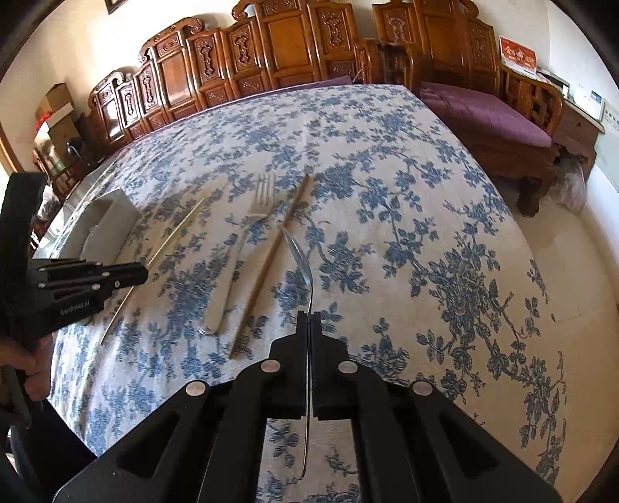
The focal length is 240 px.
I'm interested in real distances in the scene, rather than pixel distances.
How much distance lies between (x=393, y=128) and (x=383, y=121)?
0.032 metres

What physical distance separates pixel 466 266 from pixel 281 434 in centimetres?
18.8

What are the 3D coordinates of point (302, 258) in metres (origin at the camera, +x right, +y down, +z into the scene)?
(-0.004, -0.002, 0.199)

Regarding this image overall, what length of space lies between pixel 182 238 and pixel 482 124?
2.900ft

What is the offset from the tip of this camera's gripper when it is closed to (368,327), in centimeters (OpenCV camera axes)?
(4.1, 0.9, 2.8)

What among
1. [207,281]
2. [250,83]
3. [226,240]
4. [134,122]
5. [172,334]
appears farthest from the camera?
[134,122]

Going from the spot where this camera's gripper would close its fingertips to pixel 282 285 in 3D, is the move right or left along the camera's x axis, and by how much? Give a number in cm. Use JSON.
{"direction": "left", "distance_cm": 2.2}

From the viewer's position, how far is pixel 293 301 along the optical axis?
0.585ft

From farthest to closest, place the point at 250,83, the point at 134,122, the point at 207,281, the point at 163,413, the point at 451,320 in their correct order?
1. the point at 134,122
2. the point at 250,83
3. the point at 207,281
4. the point at 451,320
5. the point at 163,413

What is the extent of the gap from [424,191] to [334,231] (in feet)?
0.365

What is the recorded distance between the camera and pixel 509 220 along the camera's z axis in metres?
0.184

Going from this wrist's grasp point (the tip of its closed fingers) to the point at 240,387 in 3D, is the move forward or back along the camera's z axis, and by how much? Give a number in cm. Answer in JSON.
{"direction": "back", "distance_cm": 6.4}

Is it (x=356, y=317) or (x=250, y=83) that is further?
(x=250, y=83)

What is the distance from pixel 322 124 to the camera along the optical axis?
0.358 metres

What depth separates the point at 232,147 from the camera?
0.364 m

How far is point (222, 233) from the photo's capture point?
238mm

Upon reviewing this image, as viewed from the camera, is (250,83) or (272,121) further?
(250,83)

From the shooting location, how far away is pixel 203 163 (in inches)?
13.83

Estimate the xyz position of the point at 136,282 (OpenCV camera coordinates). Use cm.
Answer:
(-16.0, 2.0, 18.0)

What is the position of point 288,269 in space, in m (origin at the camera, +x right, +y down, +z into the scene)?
(-0.016, 0.007, 0.197)

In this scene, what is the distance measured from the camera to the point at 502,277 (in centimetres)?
15.4

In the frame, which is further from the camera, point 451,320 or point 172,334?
point 172,334

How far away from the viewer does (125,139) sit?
1.224 m

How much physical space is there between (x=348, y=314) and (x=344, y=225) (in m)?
0.086

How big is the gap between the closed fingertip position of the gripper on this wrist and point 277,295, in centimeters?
6.2

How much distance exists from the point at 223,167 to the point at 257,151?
0.057 meters

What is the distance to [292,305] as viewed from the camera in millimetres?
177
